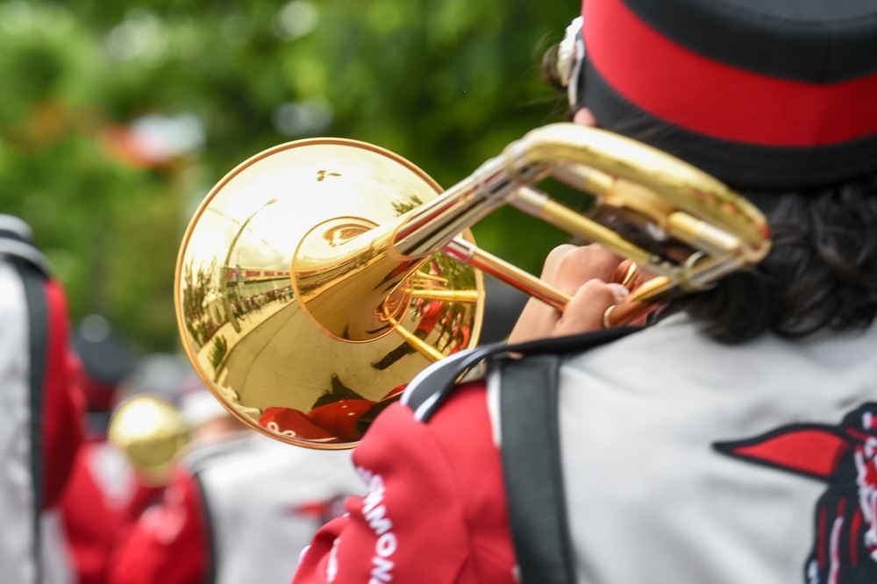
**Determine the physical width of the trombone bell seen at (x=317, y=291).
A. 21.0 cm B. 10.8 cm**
A

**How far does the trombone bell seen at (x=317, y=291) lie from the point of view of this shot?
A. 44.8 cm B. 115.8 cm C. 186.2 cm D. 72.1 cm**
B

